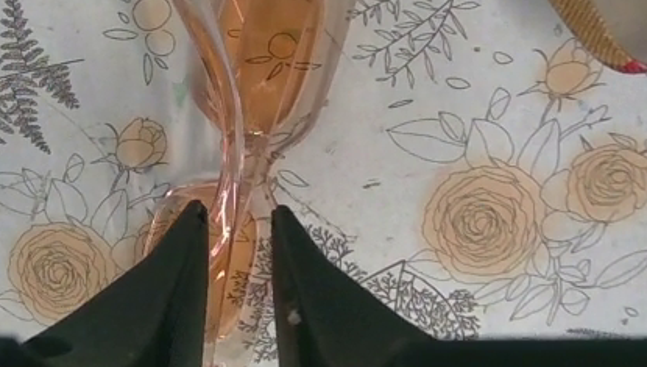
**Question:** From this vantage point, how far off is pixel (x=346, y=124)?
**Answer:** About 0.220 meters from the camera.

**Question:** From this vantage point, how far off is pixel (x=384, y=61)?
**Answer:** About 0.215 meters from the camera.

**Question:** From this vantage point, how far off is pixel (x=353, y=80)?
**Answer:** About 0.216 meters from the camera.

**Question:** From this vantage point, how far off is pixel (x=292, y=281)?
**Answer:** About 0.104 meters from the camera.

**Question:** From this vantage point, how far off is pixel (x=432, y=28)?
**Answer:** About 0.212 meters from the camera.

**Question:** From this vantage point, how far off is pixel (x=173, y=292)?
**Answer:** About 0.096 meters from the camera.

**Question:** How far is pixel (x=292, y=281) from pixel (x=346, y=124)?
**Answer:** Roughly 0.122 meters in a straight line.

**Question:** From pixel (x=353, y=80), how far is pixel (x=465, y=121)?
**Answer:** Somewhere around 0.038 meters.

